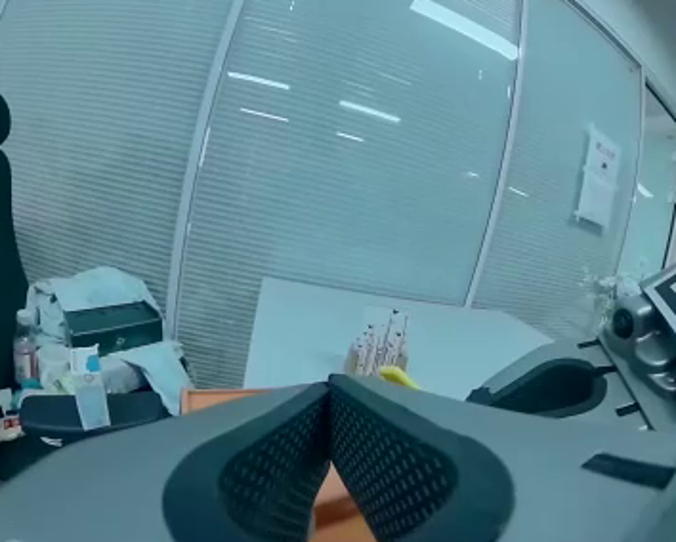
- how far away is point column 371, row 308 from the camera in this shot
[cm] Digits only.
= 50
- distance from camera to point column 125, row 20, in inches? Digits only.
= 24
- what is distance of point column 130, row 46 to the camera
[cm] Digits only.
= 65
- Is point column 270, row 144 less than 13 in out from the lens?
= No.
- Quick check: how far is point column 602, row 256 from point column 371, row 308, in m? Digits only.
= 1.60
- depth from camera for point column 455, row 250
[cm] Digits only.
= 105
